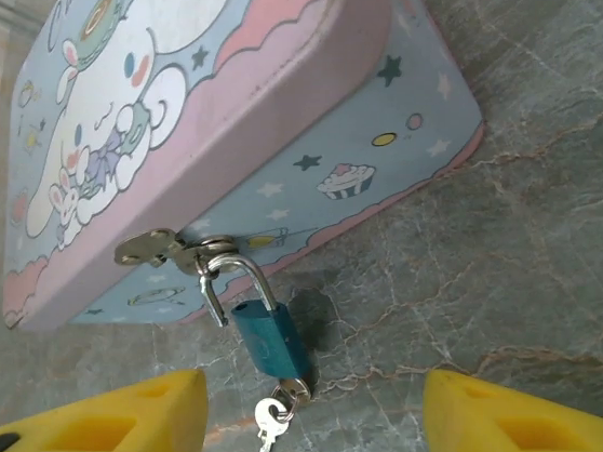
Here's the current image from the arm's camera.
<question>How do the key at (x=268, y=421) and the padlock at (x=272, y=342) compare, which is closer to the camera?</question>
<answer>The padlock.</answer>
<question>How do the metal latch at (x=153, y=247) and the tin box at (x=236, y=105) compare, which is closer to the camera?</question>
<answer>The tin box.</answer>
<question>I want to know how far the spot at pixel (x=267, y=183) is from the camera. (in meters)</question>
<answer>0.109 meters.</answer>
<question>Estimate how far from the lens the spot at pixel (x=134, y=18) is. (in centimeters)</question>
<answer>12.2 centimeters.</answer>
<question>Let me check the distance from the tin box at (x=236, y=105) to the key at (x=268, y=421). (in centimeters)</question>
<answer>12.2 centimeters.</answer>
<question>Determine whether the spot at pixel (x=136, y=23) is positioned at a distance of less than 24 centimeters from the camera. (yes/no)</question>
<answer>Yes.</answer>
